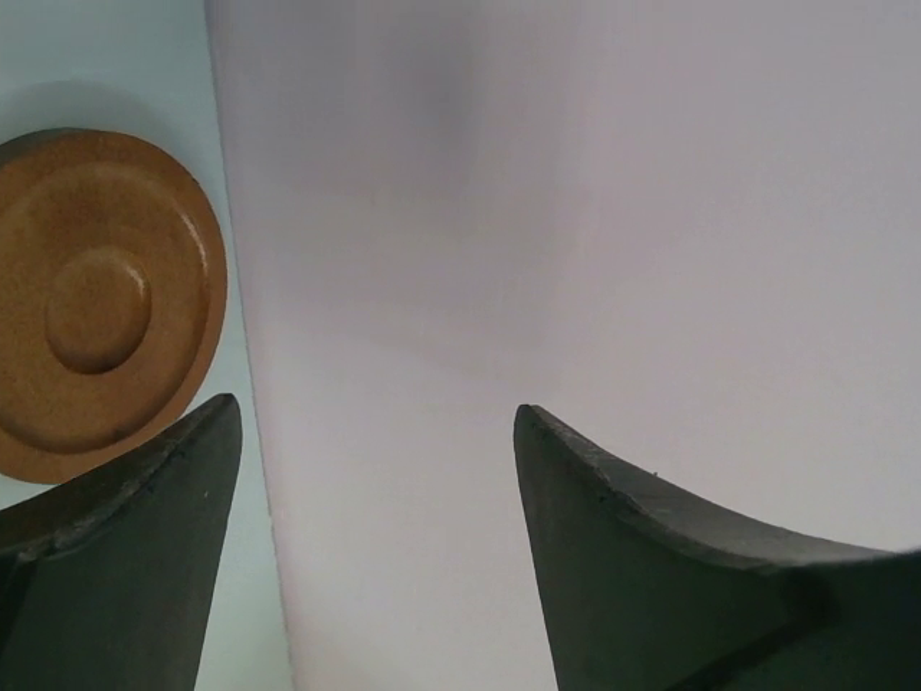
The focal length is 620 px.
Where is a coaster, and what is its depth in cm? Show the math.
Position in the image: (61, 305)
Edges: (1, 471), (129, 136)
Apparent size = sqrt((129 - 1)^2 + (471 - 136)^2) = 359 px
Actual size: about 10.8 cm
Distance from the camera = focal length * actual size / apparent size = 620 * 10.8 / 359 = 18.7 cm
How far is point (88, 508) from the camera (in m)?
0.09
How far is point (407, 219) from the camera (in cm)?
21.2
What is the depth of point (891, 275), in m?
0.16
